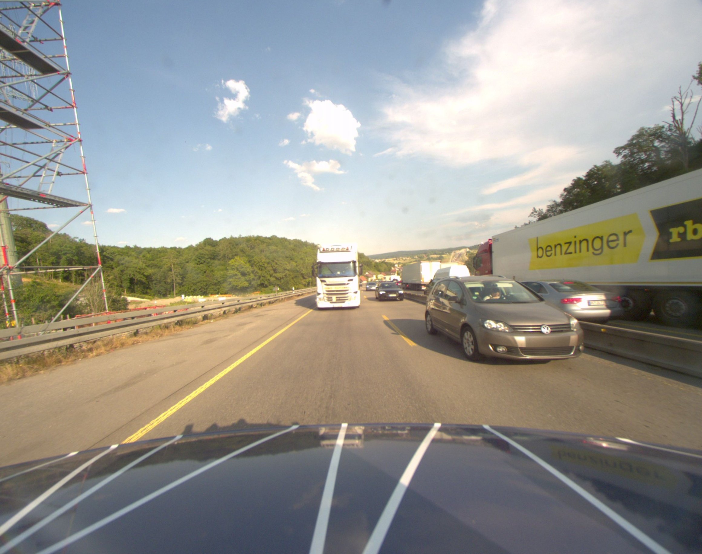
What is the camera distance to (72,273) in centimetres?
868

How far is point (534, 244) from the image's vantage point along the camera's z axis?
42.4 ft

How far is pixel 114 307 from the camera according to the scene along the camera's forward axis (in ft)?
183

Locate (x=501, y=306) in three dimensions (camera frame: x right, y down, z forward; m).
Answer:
(3.32, 0.66, 6.12)

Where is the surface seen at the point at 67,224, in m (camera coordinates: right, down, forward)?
(-9.08, -1.66, 8.67)

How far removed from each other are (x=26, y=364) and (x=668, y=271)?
1516 cm

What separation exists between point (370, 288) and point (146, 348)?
3756cm

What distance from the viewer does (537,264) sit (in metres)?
12.7

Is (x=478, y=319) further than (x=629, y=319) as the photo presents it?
No

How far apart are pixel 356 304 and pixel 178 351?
1031 cm

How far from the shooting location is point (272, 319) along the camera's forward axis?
41.9 feet

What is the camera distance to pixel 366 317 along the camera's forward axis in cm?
1272

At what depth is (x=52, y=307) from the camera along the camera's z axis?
1640 inches

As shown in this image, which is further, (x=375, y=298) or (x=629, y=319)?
(x=375, y=298)

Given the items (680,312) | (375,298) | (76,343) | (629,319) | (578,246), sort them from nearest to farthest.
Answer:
1. (76,343)
2. (629,319)
3. (680,312)
4. (578,246)
5. (375,298)

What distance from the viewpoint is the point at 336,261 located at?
15.1 meters

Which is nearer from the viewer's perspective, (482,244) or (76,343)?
(76,343)

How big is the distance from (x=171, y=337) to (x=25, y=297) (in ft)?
175

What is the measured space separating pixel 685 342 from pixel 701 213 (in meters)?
3.13

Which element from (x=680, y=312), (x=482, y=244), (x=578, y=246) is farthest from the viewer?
(x=482, y=244)

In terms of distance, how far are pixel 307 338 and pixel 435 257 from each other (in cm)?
3024

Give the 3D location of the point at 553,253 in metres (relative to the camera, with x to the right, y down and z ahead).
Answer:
(8.38, -0.97, 11.63)

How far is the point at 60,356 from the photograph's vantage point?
597 centimetres
